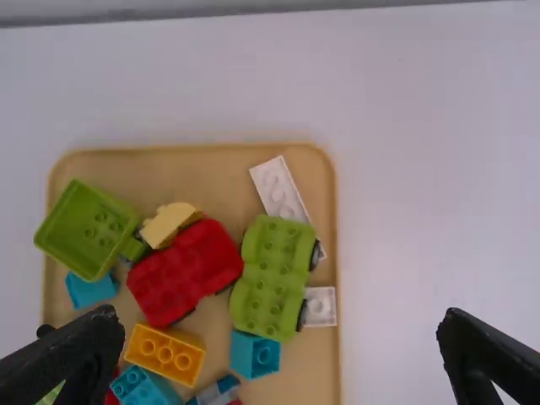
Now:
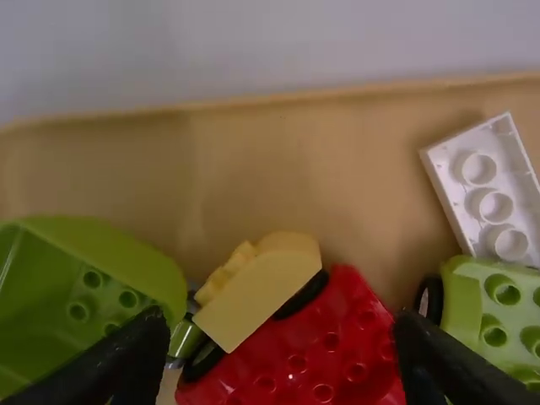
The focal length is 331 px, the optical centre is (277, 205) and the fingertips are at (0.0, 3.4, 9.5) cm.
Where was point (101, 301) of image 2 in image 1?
[100, 227]
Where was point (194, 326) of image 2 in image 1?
[141, 244]
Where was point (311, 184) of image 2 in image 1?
[205, 184]
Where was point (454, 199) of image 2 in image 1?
[263, 193]
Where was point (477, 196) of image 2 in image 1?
[272, 192]
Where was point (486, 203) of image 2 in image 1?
[276, 195]
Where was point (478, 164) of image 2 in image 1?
[273, 178]
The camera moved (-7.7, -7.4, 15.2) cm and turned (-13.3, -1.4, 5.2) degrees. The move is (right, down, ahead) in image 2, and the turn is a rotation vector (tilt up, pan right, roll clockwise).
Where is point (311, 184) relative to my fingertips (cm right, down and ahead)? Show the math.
Same point in image 1: (205, 184)
Lens distortion: small
Without the rotation = (205, 184) rotated by (13.3, 1.4, -5.2) degrees = (205, 111)
Disparity in x = 205 − 311 = -106 px
Pixels from centre = 205 − 277 = -72 px
Depth = (focal length × move right − pixels from centre × move ahead) ÷ disparity = (331 × (-7.7) − (-72) × 15.2) ÷ (-106) = (-2548.7 − (-1094.4)) ÷ (-106) = -1454.3 ÷ (-106) = 13.7 cm
Right of the camera = (x − centre x) × depth ÷ focal length = (311 − 277) × 13.7 ÷ 331 = 1.4 cm
Down from the camera = (y − centre y) × depth ÷ focal length = (184 − 205) × 13.7 ÷ 331 = -0.9 cm
Offset = (right, down, depth) − fingertips = (1.4, -0.9, 13.7) − (0.0, 3.4, 9.5) = (1.4, -4.3, 4.2) cm
Between the fingers? no
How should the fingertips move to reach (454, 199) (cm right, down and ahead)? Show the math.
Same point in image 1: (263, 193)
Lens distortion: small
Without the rotation = (263, 193) rotated by (13.3, 1.4, -5.2) degrees = (266, 115)
Disparity in x = 266 − 454 = -188 px
Pixels from centre = 266 − 277 = -11 px
Depth = (focal length × move right − pixels from centre × move ahead) ÷ disparity = (331 × (-7.7) − (-11) × 15.2) ÷ (-188) = (-2548.7 − (-167.2)) ÷ (-188) = -2381.5 ÷ (-188) = 12.7 cm
Right of the camera = (x − centre x) × depth ÷ focal length = (454 − 277) × 12.7 ÷ 331 = 6.8 cm
Down from the camera = (y − centre y) × depth ÷ focal length = (199 − 205) × 12.7 ÷ 331 = -0.2 cm
Offset = (right, down, depth) − fingertips = (6.8, -0.2, 12.7) − (0.0, 3.4, 9.5) = (6.8, -3.6, 3.2) cm
Between the fingers? no
